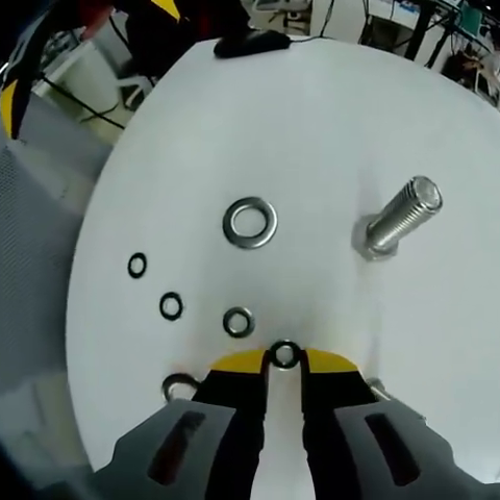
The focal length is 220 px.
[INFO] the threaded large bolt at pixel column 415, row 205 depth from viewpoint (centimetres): 7.7
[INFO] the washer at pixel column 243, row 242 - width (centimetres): 3.4
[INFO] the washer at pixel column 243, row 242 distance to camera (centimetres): 13.7
